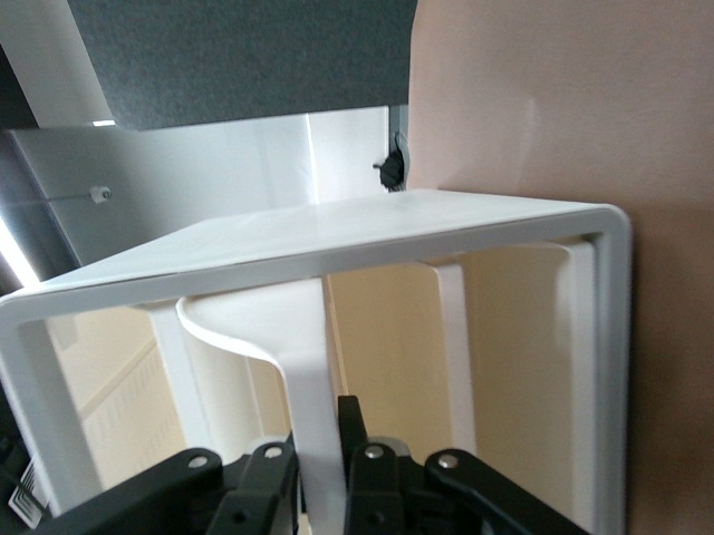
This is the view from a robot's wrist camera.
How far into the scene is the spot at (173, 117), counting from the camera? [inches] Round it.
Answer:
Close to 101 in.
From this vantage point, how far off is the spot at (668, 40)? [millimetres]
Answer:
Somewhere near 179 mm.
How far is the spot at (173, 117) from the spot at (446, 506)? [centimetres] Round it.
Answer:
That's roughly 287 cm.
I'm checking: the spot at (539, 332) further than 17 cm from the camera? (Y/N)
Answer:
Y
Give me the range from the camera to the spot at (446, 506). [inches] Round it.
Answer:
4 in from the camera.
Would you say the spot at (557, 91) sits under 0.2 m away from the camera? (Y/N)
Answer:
N
